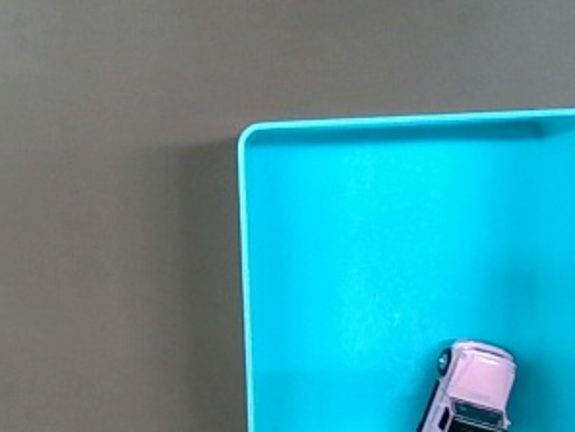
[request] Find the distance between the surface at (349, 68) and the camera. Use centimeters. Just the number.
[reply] 56.8
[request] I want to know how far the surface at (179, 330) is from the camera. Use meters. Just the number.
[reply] 0.587
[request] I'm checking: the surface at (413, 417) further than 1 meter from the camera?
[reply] no
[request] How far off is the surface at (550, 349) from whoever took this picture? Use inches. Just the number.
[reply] 22.9
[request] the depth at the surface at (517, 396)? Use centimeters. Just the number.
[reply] 61.4
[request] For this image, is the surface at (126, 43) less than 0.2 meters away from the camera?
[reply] no
